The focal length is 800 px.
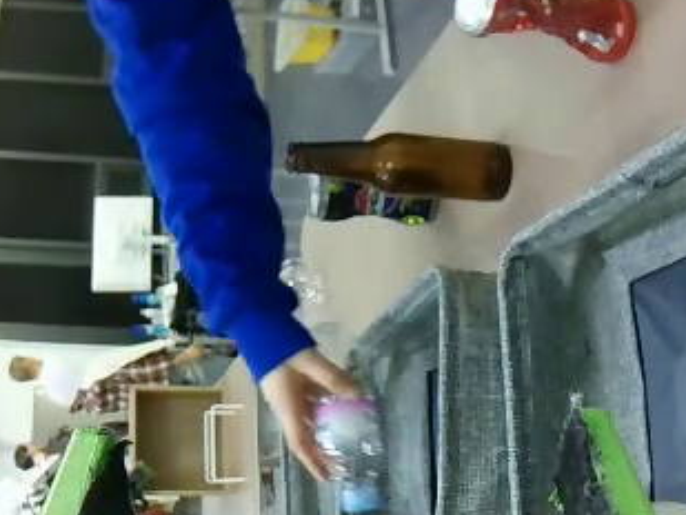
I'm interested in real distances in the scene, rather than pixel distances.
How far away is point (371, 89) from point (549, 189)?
2986mm

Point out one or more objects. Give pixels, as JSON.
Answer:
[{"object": "black can", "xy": [374, 205]}]

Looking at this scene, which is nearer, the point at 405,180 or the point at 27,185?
the point at 405,180

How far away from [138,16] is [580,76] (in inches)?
14.97

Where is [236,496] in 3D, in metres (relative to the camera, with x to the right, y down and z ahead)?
(-0.351, 0.795, 2.609)

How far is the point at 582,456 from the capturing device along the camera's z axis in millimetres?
129

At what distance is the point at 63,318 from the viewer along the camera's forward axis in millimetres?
4955

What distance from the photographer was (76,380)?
16.280 feet

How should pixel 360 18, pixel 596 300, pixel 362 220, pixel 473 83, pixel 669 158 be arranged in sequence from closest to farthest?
pixel 669 158
pixel 596 300
pixel 473 83
pixel 362 220
pixel 360 18

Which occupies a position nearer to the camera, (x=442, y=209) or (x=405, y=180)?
(x=405, y=180)

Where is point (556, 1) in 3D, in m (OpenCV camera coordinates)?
(0.138, -0.165, 0.495)

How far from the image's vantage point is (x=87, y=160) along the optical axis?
5027 mm

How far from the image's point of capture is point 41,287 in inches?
193.60

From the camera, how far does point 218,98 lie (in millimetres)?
710

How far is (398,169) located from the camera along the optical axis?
0.665 m

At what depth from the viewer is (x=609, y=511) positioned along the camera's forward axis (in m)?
0.110

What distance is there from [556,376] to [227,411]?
7.399ft

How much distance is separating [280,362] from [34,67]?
4861mm
